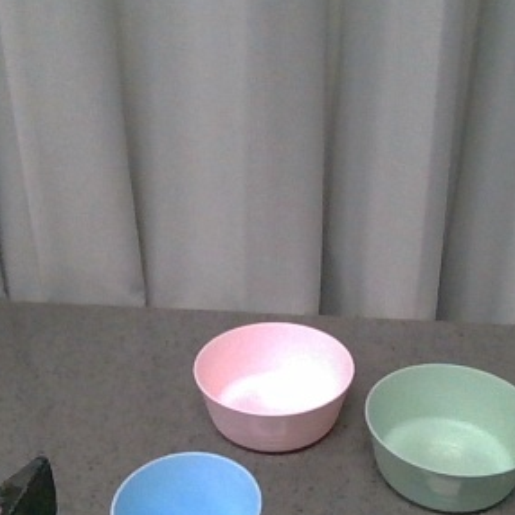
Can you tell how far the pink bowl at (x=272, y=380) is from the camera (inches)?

23.1 inches, roughly.

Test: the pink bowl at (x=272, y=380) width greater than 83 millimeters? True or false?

True.

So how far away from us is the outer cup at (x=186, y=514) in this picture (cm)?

Maybe 41.0 centimeters.

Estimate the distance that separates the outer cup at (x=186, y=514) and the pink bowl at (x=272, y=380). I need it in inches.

About 7.6 inches apart.

